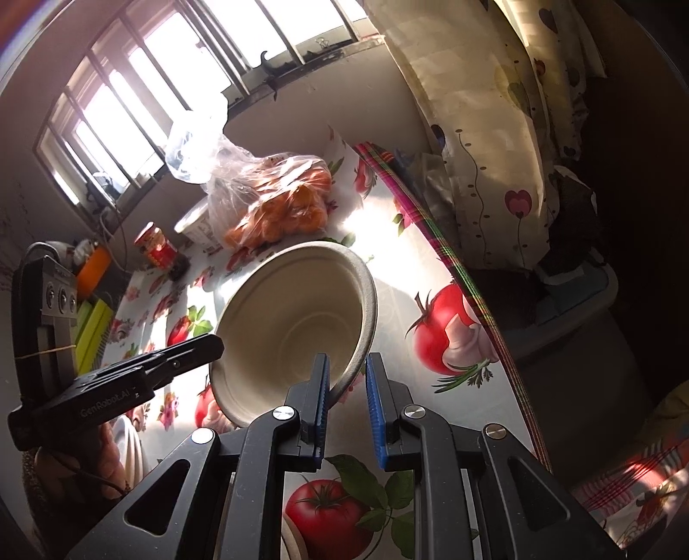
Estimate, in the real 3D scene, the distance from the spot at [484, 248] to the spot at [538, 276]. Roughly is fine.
~8 in
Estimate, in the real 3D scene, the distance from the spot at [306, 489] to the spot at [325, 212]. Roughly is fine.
~12 in
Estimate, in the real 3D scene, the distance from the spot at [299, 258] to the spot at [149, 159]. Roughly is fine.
~28 in
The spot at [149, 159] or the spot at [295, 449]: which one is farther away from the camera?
the spot at [149, 159]
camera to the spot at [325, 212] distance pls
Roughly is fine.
~13 in
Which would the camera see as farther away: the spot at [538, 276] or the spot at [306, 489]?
the spot at [538, 276]
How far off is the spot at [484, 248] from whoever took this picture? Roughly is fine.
~15 in
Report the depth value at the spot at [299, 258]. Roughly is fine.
~8 in
